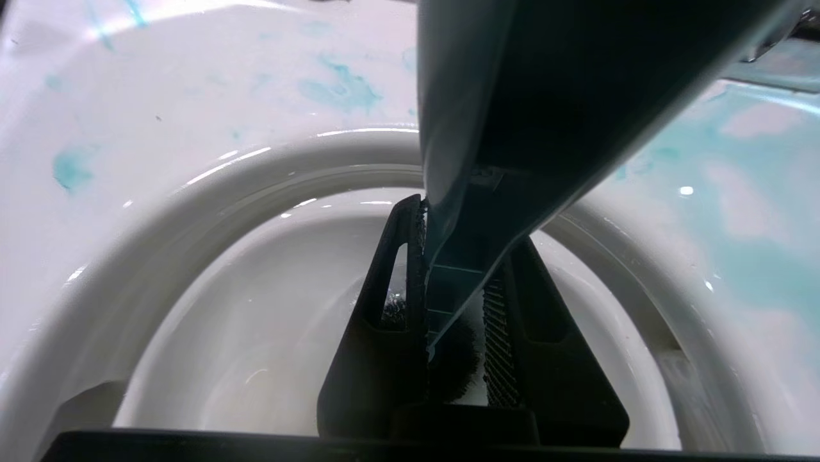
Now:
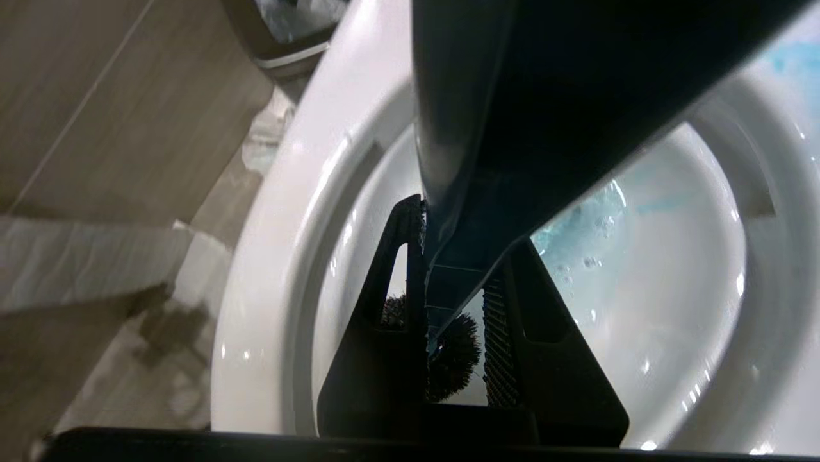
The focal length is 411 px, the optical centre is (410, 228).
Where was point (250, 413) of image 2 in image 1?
out of view
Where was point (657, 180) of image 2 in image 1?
hidden
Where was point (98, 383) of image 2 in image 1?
out of view
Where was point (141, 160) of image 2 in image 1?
out of view
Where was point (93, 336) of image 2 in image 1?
out of view
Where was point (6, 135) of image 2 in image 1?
out of view
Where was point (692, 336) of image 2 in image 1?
out of view
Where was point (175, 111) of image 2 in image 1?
out of view
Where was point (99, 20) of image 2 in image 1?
out of view
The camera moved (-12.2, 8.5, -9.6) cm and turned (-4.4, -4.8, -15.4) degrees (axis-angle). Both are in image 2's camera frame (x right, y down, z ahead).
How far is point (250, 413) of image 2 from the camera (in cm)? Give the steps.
In image 1: out of view, so can't triangulate
Depth by eye ~ 25.2 cm
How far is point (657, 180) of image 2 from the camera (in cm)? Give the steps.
In image 1: hidden, so can't triangulate
Depth by eye ~ 32.4 cm
